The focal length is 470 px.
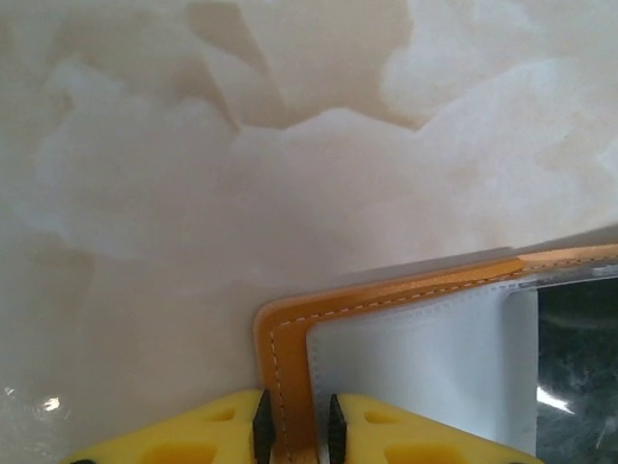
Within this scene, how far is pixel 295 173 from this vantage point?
0.086 m

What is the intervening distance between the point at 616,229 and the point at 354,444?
82 millimetres

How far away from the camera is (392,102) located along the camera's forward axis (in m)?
0.088

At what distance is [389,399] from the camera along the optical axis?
10.0 centimetres

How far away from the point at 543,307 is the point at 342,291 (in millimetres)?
47

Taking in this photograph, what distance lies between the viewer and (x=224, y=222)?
8.4 cm

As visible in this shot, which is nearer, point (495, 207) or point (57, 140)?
point (57, 140)

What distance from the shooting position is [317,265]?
0.297 feet

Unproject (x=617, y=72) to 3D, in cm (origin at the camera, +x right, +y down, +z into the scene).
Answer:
(6.5, -3.4, 10.0)

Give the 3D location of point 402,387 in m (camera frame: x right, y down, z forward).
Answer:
(0.020, 0.034, 0.100)

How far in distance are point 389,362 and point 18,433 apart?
72 millimetres

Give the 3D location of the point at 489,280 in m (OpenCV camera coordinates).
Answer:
(0.038, 0.010, 0.099)

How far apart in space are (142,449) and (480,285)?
0.236 ft

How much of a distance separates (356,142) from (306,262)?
24mm

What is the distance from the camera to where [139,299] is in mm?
83

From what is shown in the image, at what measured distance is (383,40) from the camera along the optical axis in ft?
0.281

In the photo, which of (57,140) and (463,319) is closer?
(57,140)

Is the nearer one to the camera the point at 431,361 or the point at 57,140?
the point at 57,140

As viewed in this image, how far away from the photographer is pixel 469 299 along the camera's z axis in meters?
0.099

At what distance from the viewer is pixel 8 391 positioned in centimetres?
8.0

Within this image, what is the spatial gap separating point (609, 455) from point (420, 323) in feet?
0.208
